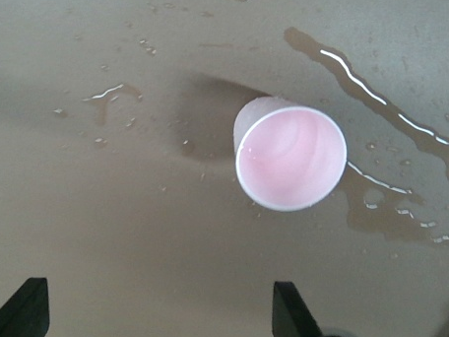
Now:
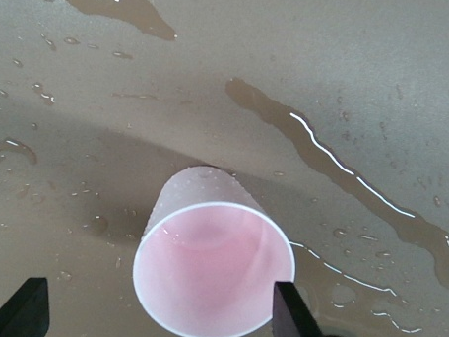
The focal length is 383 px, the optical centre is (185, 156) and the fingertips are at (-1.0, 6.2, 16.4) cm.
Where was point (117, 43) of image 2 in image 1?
[203, 5]
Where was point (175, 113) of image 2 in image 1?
[246, 57]
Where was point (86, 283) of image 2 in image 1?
[178, 194]
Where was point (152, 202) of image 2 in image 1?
[229, 126]
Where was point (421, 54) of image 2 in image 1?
[434, 1]
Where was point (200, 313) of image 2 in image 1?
[276, 194]
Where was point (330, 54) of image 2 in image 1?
[363, 5]
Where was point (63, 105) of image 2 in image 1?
[162, 55]
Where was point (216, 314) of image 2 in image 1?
[287, 194]
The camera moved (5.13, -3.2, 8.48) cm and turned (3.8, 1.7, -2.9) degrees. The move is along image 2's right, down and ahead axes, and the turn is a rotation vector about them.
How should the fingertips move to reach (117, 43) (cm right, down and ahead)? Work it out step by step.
In image 1: (203, 5)
Lens distortion: small
With the camera's turn undone = (203, 5) rotated by (-3.8, -1.7, 2.9) degrees = (198, 35)
Disparity in x = 198 - 117 = 81 px
Pixels from centre = 198 - 185 = 13 px
Depth = (focal length * move right - pixels from centre * move ahead) / disparity = (383 * 5.13 - 13 * 8.48) / 81 = (1964.79 - 110.24) / 81 = 1854.55 / 81 = 22.9 cm
Right of the camera = (x - centre x) * depth / focal length = (117 - 185) * 22.9 / 383 = -4.1 cm
Down from the camera = (y - centre y) * depth / focal length = (43 - 156) * 22.9 / 383 = -6.8 cm
Offset = (right, down, depth) - fingertips = (-4.1, -6.8, 22.9) - (-1.0, 6.2, 16.4) = (-3.1, -13.0, 6.5) cm
If I closed now, would that point be between the fingertips? no
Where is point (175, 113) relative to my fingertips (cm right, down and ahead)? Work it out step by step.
In image 1: (246, 57)
Lens distortion: small
With the camera's turn undone = (246, 57) rotated by (-3.8, -1.7, 2.9) degrees = (238, 87)
Disparity in x = 238 - 175 = 63 px
Pixels from centre = 238 - 185 = 53 px
Depth = (focal length * move right - pixels from centre * move ahead) / disparity = (383 * 5.13 - 53 * 8.48) / 63 = (1964.79 - 449.44) / 63 = 1515.35 / 63 = 24.1 cm
Right of the camera = (x - centre x) * depth / focal length = (175 - 185) * 24.1 / 383 = -0.6 cm
Down from the camera = (y - centre y) * depth / focal length = (113 - 156) * 24.1 / 383 = -2.7 cm
Offset = (right, down, depth) - fingertips = (-0.6, -2.7, 24.1) - (-1.0, 6.2, 16.4) = (0.4, -8.9, 7.7) cm
If I closed now, would that point be between the fingertips? no
